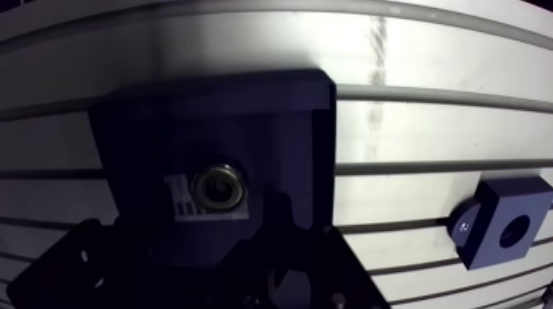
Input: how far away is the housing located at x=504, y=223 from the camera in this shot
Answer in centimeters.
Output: 19
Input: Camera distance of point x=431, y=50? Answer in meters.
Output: 0.16
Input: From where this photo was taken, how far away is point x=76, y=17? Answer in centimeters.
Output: 14
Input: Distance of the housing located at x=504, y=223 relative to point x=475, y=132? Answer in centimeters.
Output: 8
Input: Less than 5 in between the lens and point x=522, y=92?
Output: no
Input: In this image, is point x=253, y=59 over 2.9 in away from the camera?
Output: yes
